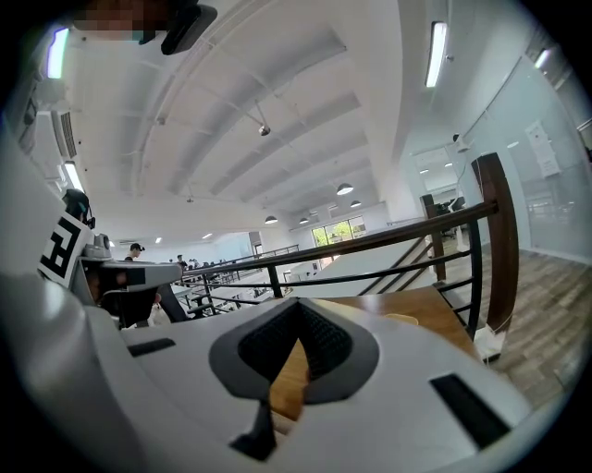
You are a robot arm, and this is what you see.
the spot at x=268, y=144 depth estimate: 3.60 m
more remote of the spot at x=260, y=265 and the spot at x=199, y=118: The spot at x=199, y=118
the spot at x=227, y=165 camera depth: 3.98 m
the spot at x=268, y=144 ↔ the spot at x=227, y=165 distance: 1.54 m
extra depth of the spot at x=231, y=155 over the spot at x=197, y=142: 0.93 m
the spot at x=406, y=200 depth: 3.05 m
